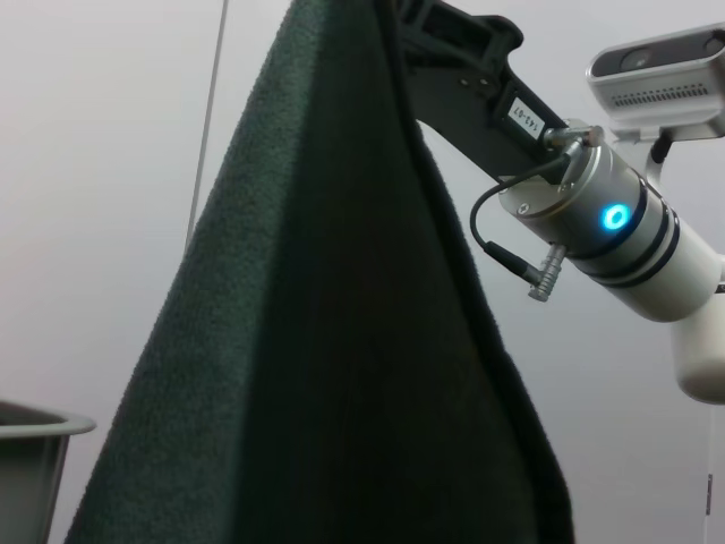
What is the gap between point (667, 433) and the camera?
2.355ft

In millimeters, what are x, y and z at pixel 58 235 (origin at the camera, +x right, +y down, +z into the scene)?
(-206, -28, 484)

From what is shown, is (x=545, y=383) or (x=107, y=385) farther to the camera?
(x=545, y=383)

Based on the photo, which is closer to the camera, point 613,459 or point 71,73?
point 71,73

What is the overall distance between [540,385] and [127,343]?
1.487ft

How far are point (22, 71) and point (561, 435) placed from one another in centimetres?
61.6

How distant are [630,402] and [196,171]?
1.647 feet

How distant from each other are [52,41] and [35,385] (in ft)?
0.776

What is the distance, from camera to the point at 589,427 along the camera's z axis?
745 mm

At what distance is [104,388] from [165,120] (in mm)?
213

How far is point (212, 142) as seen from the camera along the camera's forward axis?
0.593 metres

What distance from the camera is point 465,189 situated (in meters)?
0.778

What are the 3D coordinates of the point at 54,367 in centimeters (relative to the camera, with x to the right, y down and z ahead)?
(-21.0, 6.5, 48.7)

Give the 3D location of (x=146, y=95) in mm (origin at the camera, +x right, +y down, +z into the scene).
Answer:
(-160, -138, 533)

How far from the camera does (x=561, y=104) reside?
2.634ft

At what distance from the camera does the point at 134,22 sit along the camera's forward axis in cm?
52.2

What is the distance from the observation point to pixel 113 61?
20.09 inches

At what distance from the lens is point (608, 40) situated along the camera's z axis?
2.600 feet

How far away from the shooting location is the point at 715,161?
2.418 feet

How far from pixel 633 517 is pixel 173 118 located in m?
0.595

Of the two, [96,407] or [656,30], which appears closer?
[96,407]
